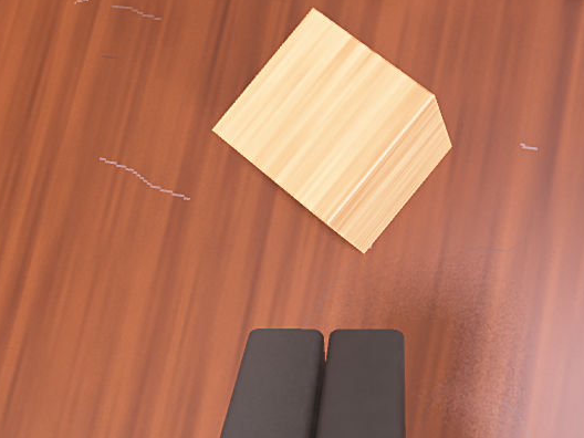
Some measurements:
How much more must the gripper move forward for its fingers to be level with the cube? ~9.7 centimetres
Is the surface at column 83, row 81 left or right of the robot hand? left
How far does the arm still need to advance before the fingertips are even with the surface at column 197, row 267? ~11.8 centimetres
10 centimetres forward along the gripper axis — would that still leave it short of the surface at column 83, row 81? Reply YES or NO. YES
